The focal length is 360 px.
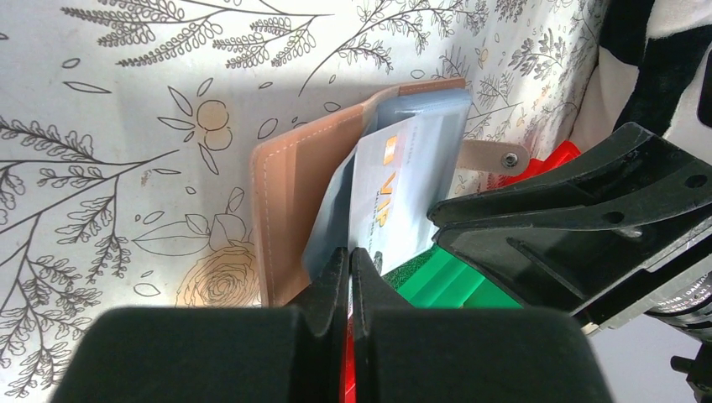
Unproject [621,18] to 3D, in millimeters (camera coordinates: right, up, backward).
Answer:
(239, 169, -323)

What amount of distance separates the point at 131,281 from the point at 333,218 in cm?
7.2

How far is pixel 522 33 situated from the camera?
0.24m

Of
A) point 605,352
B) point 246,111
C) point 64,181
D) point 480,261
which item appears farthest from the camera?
point 605,352

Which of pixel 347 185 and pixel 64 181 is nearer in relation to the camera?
pixel 64 181

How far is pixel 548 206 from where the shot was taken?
19.5cm

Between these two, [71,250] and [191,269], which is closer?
[71,250]

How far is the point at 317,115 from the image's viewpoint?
14.5 cm

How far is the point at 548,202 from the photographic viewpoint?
19.5 cm

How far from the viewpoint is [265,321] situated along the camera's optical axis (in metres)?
0.03

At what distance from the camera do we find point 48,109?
8.6 cm

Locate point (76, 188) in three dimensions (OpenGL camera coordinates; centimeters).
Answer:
(-7.6, 0.5, -9.7)

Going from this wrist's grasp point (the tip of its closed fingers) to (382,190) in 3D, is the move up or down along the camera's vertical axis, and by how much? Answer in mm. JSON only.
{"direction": "up", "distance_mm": 25}

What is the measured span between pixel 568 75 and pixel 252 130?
1.099 feet

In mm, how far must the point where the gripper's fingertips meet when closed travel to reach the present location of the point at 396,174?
38

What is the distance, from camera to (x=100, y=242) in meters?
0.11

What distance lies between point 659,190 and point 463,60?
0.11m

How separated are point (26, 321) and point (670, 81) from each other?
42.4 cm

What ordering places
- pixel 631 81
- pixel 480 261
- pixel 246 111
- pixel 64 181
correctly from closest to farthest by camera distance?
pixel 64 181
pixel 246 111
pixel 480 261
pixel 631 81

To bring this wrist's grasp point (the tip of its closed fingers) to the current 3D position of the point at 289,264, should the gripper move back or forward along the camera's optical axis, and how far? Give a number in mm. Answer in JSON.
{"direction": "back", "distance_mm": 21}

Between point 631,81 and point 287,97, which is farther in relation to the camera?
point 631,81

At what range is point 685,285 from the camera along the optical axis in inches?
6.58

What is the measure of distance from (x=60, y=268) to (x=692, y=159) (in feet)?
0.83

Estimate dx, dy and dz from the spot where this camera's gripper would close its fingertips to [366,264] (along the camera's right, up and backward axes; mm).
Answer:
(5, -1, 30)

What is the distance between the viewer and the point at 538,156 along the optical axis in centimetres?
38.4

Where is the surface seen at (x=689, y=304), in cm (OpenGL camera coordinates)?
(17.5, -5.2, -18.8)

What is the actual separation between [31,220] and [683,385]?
101.7 centimetres
